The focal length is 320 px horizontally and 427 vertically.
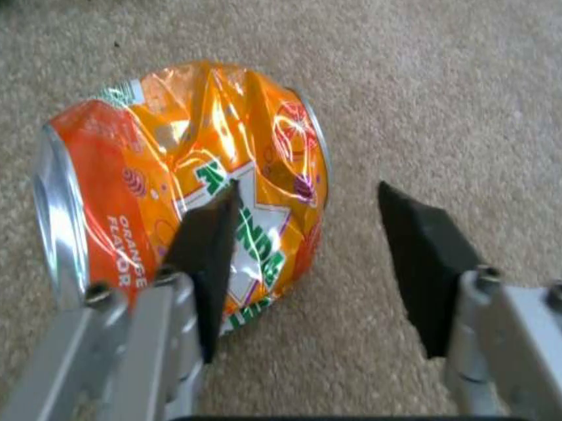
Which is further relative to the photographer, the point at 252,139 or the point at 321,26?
the point at 321,26

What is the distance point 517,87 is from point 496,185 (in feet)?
0.382

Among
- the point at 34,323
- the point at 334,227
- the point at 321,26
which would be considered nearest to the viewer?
the point at 34,323

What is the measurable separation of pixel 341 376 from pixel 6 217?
6.13 inches

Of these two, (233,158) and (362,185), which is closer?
(233,158)

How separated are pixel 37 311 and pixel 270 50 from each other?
7.07 inches

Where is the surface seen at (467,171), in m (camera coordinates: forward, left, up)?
(0.218, -0.129, 0.021)

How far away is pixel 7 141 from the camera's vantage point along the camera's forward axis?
0.509ft

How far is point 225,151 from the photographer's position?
0.430 feet

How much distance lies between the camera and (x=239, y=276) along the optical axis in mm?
126

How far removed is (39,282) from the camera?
13.1 cm

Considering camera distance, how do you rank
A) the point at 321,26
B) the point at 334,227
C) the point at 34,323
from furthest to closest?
the point at 321,26
the point at 334,227
the point at 34,323

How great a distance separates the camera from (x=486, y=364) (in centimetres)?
7.5

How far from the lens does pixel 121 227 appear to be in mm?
111

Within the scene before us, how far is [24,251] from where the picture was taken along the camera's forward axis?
13.5 centimetres

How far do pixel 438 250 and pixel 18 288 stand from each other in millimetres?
155

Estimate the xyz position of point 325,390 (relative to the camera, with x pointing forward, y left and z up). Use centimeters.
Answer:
(13.7, -1.9, -5.8)

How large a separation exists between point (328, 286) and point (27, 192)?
0.473 ft

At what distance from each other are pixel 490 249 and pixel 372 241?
0.078 m

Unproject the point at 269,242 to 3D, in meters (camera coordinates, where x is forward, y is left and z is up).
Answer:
(0.131, 0.005, -0.010)

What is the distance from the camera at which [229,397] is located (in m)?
0.128

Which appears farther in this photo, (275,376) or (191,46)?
(191,46)

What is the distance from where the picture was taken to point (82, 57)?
18.9 cm
